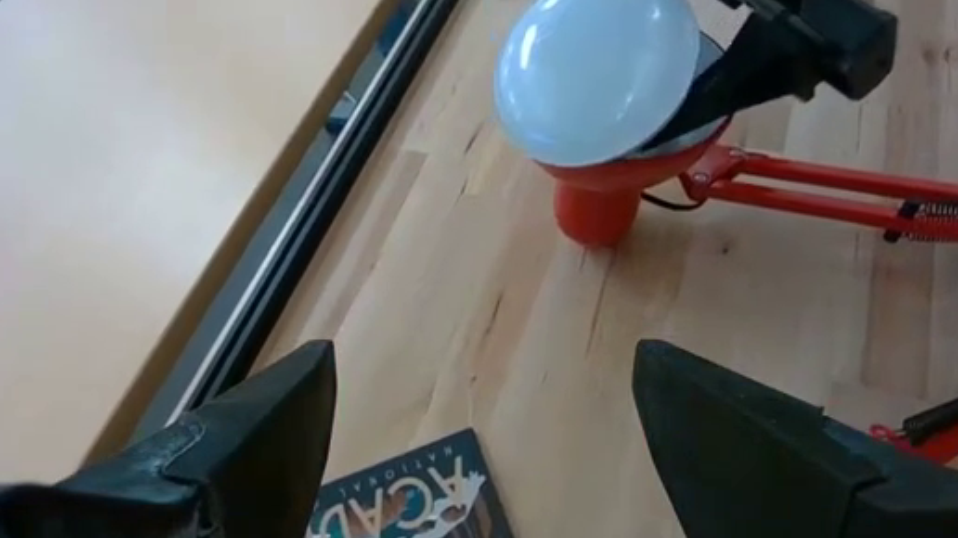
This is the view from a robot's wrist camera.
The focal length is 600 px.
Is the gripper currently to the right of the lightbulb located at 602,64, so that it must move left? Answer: no
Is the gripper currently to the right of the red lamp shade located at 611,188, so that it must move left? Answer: no
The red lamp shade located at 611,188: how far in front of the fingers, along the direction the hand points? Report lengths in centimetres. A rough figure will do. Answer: 21 centimetres in the pointing direction.
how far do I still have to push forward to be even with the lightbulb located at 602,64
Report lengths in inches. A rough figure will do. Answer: 7 inches forward.
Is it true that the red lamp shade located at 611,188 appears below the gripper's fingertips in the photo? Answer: No.
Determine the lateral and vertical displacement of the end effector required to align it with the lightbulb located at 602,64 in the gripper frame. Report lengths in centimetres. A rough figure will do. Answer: Move the gripper 6 centimetres right and 5 centimetres up.
